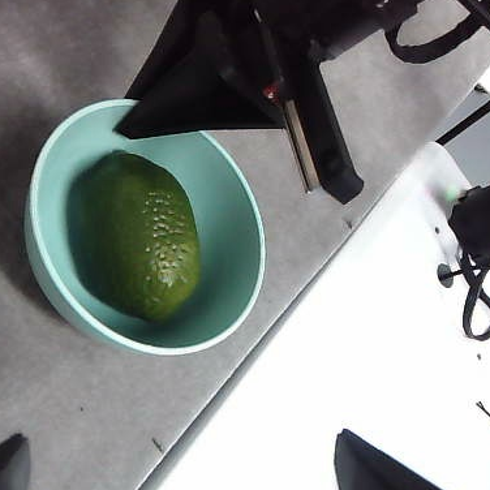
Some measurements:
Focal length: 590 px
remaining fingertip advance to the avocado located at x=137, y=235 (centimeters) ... 15
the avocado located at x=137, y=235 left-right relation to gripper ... left
